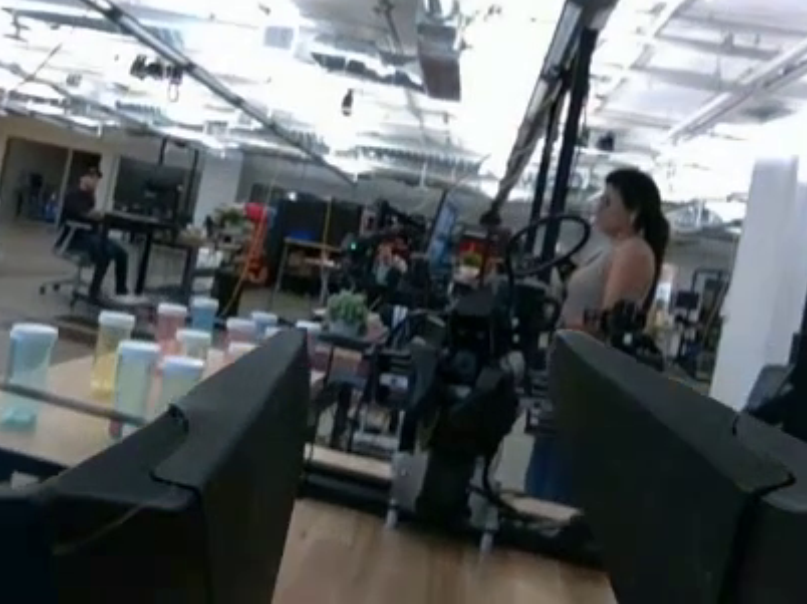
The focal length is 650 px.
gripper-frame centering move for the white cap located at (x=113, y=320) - left by 217 mm and down by 164 mm
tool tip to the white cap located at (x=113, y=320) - 441 mm
